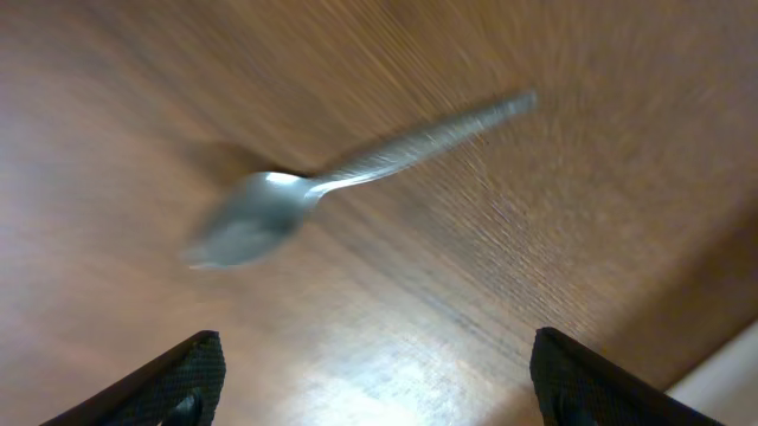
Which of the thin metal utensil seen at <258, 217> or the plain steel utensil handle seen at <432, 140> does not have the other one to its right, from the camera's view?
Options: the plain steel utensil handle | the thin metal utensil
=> the plain steel utensil handle
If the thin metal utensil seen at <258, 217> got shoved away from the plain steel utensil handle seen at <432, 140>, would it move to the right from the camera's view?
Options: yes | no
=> no
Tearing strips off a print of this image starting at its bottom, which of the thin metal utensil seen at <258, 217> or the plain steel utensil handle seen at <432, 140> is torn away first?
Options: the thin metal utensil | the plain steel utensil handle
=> the thin metal utensil
